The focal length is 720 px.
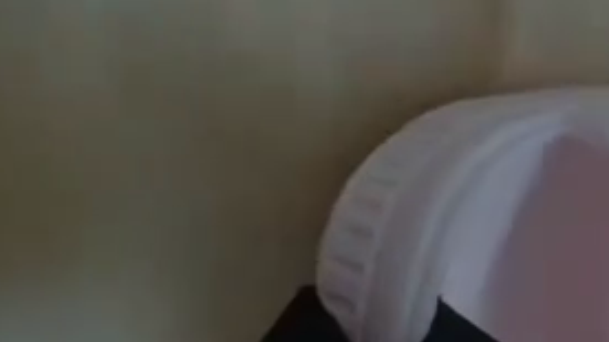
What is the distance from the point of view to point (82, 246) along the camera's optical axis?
0.341 ft

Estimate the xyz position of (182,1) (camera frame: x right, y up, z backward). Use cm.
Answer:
(-1.7, 2.4, -10.3)

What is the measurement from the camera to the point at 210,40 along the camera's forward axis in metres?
0.11

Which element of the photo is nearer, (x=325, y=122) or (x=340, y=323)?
(x=340, y=323)

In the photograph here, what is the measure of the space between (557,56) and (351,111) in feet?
0.20

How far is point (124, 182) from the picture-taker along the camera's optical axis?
10.5 centimetres

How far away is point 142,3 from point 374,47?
4.5 cm

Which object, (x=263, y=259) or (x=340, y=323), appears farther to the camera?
(x=263, y=259)

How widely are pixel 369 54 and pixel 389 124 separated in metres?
0.01

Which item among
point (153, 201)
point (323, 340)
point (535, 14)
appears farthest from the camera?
point (535, 14)

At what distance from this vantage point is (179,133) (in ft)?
0.36

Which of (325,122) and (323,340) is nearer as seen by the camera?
(323,340)

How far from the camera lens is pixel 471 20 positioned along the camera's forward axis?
14.2 centimetres

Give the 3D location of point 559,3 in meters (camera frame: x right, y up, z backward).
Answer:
(0.056, 0.037, -0.159)

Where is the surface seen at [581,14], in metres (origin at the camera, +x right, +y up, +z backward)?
(0.063, 0.036, -0.165)

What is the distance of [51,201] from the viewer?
0.326 ft

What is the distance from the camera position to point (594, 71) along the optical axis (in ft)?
0.58

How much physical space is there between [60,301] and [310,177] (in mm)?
47

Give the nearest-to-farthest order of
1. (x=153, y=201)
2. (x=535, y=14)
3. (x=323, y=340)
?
(x=323, y=340)
(x=153, y=201)
(x=535, y=14)

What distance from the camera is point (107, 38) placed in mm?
97

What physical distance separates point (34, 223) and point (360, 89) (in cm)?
6.0

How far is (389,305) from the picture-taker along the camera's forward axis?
0.299 feet

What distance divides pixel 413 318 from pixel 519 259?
0.05 m
